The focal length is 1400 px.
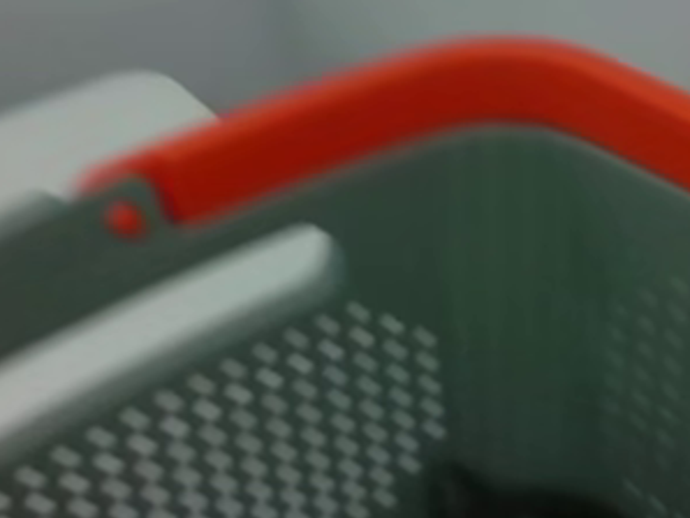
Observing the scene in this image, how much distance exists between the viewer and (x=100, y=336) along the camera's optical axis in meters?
0.588

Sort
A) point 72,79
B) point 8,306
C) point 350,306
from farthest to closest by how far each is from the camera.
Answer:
point 72,79, point 350,306, point 8,306

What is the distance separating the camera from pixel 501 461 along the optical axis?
1.537ft

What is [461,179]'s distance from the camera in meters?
0.403

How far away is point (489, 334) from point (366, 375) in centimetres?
4.1

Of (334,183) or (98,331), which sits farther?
(98,331)

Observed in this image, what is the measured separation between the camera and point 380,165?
39.2cm

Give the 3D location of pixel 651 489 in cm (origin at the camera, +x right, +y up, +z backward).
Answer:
(9.6, -7.2, -43.6)

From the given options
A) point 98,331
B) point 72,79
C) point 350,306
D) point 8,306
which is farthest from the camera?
point 72,79

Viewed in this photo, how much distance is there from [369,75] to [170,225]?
0.068 meters

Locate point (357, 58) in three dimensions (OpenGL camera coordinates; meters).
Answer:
(0.006, 0.103, -0.717)

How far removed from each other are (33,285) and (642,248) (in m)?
0.161

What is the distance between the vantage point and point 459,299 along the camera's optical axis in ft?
1.414

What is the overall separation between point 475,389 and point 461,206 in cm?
7.4

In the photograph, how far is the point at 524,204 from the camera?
0.406m

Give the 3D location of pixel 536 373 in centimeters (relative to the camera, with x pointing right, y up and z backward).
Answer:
(6.1, -3.7, -44.6)

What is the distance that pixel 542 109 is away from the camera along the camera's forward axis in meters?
0.388

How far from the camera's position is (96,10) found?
809 millimetres

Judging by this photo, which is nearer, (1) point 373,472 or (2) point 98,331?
(1) point 373,472

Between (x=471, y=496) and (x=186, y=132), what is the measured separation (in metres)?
0.160

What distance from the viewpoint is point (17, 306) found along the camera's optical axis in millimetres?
351

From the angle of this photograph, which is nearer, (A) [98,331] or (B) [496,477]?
(B) [496,477]

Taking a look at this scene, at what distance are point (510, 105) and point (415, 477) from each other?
14.2cm
